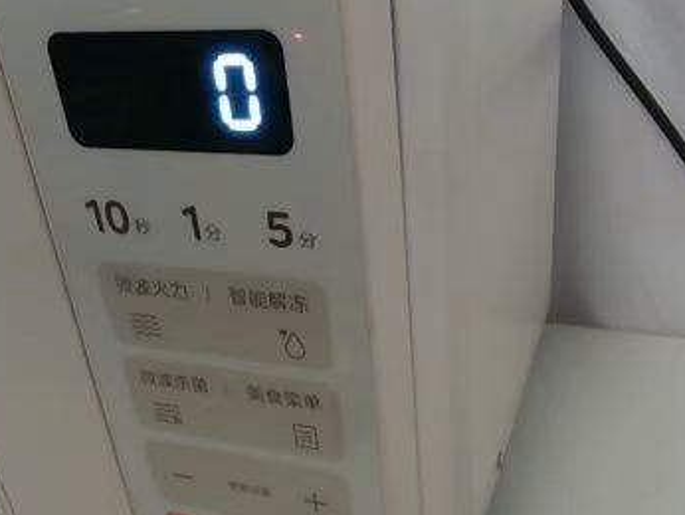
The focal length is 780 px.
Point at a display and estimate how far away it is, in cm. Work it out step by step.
Location: (173, 90)
Opposite edges: (170, 30), (170, 151)
Apparent size = 151 - 30 = 121 px
True size ~ 2.4 cm
Distance from the camera = focal length * true size / apparent size = 780 * 2.4 / 121 = 15.5 cm
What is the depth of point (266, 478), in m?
0.20
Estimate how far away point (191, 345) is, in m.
0.19
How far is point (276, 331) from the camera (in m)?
0.18
